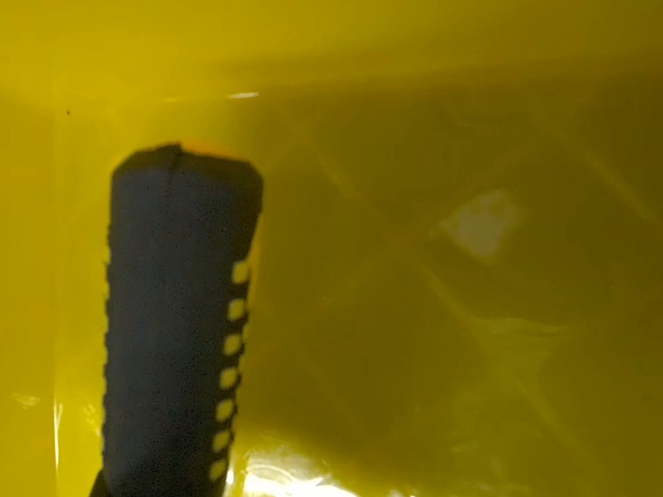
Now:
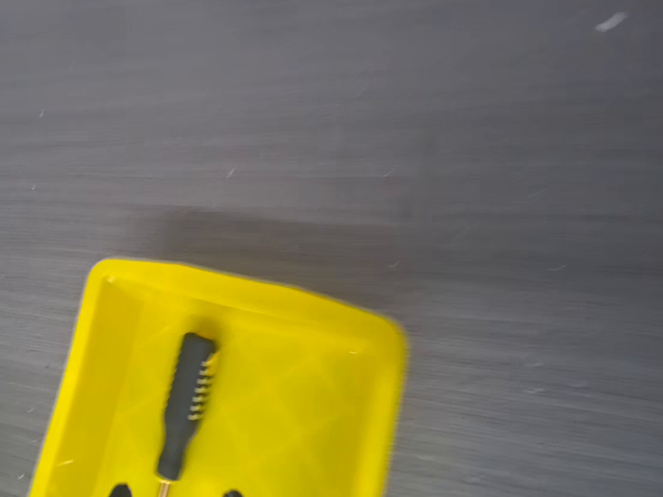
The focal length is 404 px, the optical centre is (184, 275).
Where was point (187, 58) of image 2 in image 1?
out of view
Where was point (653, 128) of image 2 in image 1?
out of view
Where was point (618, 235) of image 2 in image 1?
out of view
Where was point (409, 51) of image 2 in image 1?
out of view
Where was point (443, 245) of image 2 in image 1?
out of view
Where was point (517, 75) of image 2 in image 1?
out of view
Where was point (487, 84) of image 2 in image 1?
out of view
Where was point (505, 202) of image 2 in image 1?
out of view
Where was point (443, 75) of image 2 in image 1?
out of view
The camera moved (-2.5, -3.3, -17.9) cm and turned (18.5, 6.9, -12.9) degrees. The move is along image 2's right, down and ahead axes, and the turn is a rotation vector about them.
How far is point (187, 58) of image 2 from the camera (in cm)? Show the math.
Same point in image 1: out of view, so can't triangulate
Estimated depth ~ 36.1 cm
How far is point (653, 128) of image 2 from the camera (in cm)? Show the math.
Same point in image 1: out of view, so can't triangulate
Estimated depth ~ 24.2 cm
